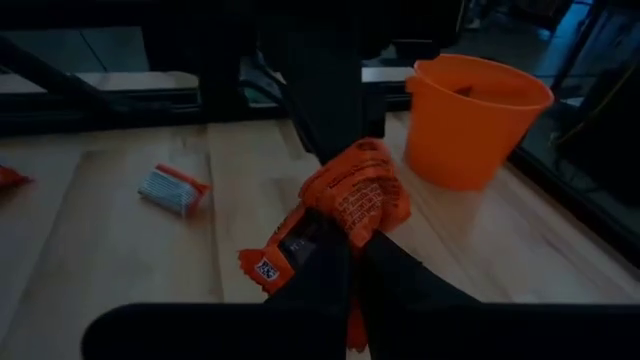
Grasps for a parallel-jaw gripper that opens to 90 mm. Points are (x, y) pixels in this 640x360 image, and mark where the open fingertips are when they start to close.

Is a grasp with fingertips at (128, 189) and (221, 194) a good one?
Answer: Yes

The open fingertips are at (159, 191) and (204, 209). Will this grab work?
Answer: No

